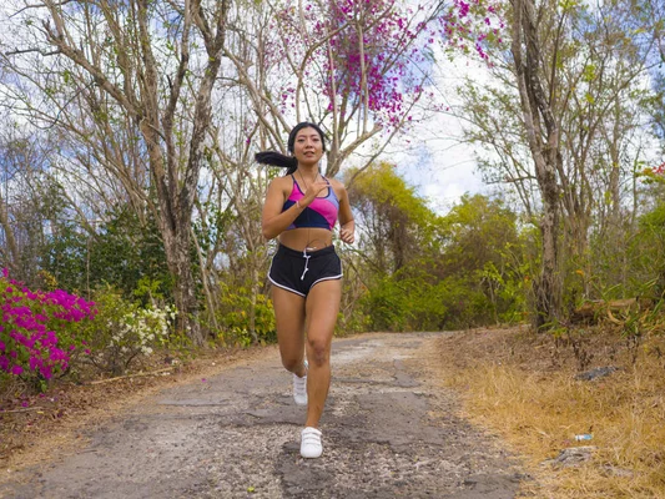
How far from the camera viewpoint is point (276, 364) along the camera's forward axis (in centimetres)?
818

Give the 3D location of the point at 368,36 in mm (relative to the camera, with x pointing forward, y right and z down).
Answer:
(12228, 686, -4030)

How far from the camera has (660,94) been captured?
45.5ft

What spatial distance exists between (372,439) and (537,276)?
17.0 ft

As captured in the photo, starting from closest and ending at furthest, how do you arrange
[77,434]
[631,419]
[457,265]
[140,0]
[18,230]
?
[631,419], [77,434], [140,0], [18,230], [457,265]

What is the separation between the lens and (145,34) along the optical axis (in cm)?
944

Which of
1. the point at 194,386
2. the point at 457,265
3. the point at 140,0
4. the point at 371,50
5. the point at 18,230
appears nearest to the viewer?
the point at 194,386

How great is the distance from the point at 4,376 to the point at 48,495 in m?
2.54

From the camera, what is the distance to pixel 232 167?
14.0 m

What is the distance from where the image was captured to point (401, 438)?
3.96 metres

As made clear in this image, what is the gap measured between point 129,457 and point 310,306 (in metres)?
1.33

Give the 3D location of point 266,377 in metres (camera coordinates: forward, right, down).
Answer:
(6.81, -0.70, 1.35)

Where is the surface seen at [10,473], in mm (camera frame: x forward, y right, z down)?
(3491, -1731, 1205)

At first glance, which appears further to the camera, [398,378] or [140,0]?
[140,0]

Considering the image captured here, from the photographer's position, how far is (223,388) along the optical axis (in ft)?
20.0

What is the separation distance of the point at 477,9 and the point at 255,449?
9354 millimetres

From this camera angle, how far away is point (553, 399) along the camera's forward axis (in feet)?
15.1

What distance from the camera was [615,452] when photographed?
3.11m

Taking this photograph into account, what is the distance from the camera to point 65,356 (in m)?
5.59

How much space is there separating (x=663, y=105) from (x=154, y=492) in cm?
1668

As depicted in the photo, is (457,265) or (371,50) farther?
(457,265)

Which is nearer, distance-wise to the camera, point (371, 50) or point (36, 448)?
point (36, 448)

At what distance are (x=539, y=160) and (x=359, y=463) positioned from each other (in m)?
5.81
